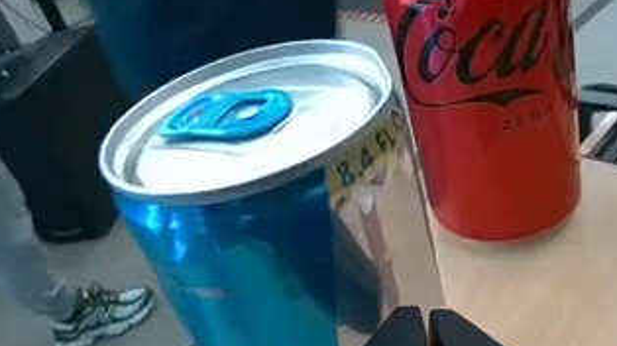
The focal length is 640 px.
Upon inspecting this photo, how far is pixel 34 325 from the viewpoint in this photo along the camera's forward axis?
1951mm

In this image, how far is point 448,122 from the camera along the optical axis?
230 mm

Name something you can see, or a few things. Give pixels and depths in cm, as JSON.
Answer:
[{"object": "red cola can", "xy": [490, 71], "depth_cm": 21.3}, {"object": "blue-and-silver can", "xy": [256, 238], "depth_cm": 10.5}]

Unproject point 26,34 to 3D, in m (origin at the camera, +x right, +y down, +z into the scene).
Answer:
(-1.130, -0.553, 2.727)

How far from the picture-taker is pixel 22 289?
165.6 cm

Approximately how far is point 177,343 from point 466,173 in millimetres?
1597

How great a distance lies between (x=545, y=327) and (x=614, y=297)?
0.028 metres

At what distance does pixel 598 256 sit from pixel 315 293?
167 millimetres

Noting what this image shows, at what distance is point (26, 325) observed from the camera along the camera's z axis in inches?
77.26

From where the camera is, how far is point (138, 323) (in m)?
1.825

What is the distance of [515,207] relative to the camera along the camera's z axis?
9.49 inches

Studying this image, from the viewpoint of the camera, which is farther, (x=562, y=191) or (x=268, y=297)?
(x=562, y=191)

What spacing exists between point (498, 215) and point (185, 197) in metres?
0.168

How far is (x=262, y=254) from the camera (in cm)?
10.6

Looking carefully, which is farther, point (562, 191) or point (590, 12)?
point (590, 12)

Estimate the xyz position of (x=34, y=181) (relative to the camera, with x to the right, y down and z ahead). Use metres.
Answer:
(-0.882, 0.034, 2.150)

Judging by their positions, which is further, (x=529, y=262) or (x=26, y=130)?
(x=26, y=130)

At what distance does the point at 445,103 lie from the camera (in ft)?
0.742
